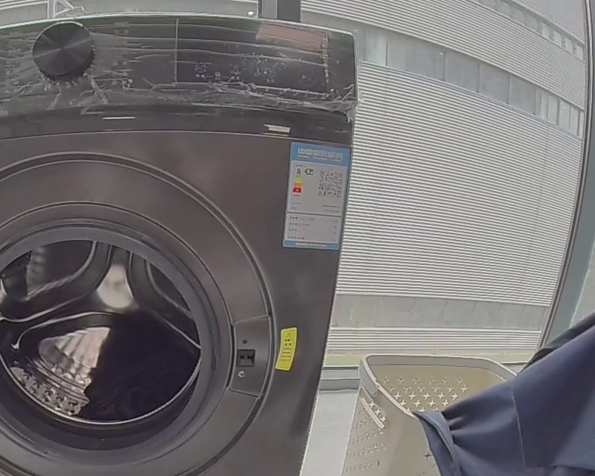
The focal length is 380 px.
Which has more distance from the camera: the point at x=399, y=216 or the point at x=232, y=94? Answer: the point at x=399, y=216
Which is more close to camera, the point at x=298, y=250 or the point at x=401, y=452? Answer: the point at x=298, y=250
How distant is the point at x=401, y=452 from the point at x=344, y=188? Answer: approx. 0.446 metres
